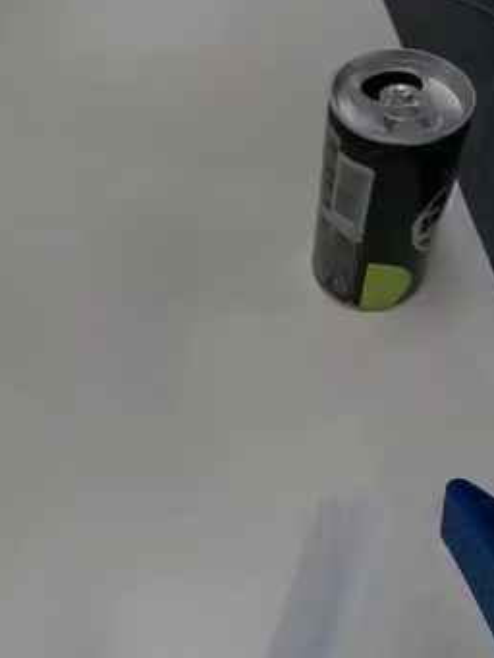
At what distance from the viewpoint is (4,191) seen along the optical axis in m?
0.401

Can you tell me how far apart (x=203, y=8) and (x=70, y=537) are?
35.6 cm

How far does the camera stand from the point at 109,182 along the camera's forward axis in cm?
40.4

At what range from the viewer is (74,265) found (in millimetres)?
372

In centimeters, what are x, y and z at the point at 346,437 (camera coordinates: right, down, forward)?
(4.0, 4.4, 31.9)

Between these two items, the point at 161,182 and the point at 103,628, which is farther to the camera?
the point at 161,182

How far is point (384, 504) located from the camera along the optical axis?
303 millimetres

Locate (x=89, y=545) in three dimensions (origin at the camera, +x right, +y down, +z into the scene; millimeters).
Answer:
(-61, 84, 294)

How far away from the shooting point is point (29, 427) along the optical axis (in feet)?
1.056

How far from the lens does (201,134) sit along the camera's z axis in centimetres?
42.4

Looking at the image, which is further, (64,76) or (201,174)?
(64,76)

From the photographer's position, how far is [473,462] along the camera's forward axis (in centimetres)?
31.2

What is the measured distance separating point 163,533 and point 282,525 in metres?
0.046

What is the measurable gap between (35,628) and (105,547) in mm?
38

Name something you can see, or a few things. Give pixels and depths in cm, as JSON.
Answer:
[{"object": "can", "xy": [390, 188], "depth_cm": 28.6}, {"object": "pale tape-like strip", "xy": [323, 601], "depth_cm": 28.3}]

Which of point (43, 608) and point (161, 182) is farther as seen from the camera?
point (161, 182)

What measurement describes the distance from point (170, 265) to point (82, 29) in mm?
212

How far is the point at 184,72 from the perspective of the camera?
45.5 centimetres
